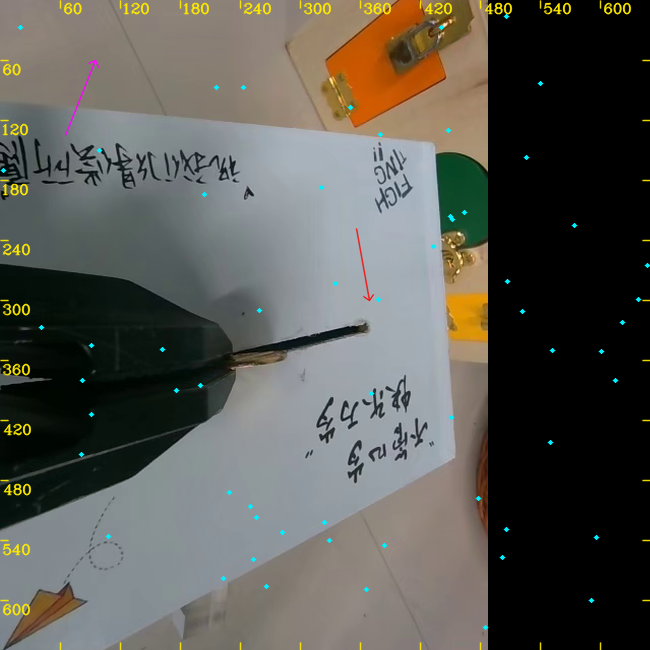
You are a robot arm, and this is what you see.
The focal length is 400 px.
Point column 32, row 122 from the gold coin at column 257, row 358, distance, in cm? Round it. 7 cm
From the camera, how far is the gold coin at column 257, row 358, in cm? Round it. 10 cm
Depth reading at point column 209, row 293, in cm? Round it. 11 cm
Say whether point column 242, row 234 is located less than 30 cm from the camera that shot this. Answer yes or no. Yes
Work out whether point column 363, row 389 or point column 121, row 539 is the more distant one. Point column 363, row 389
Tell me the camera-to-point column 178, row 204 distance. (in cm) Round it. 10 cm
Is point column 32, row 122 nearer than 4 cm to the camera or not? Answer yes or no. No
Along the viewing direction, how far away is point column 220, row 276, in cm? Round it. 11 cm
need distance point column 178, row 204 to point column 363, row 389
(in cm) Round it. 9 cm
